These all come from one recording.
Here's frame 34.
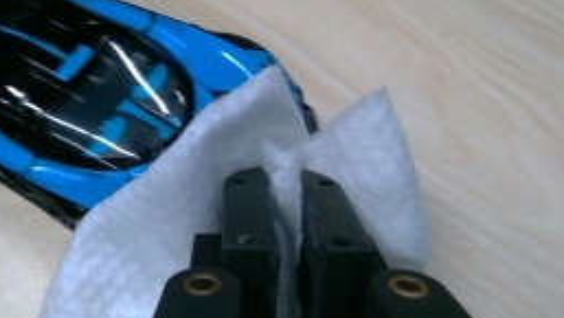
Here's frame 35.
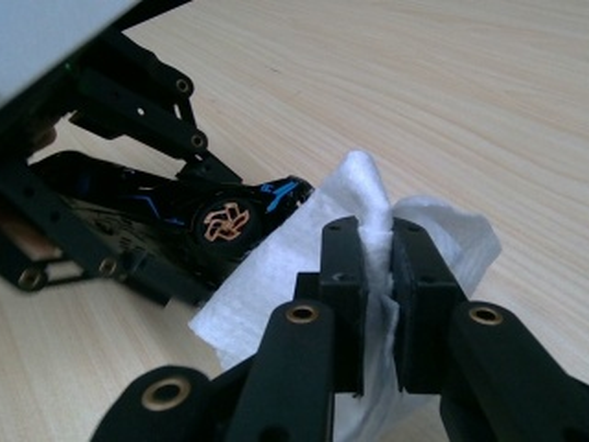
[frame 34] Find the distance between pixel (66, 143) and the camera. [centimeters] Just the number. 11.9
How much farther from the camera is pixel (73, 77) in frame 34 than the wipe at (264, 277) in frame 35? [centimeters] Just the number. 2.7
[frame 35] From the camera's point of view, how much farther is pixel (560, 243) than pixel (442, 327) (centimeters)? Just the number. 10.7
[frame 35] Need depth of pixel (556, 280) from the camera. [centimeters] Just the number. 16.6
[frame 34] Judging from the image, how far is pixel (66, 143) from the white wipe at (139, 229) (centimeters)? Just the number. 4.7
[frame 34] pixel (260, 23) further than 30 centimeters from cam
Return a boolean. False
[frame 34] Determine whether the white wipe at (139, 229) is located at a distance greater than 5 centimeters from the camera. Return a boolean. True
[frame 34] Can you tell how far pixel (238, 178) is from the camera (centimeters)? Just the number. 9.4
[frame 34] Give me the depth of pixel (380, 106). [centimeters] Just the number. 10.7
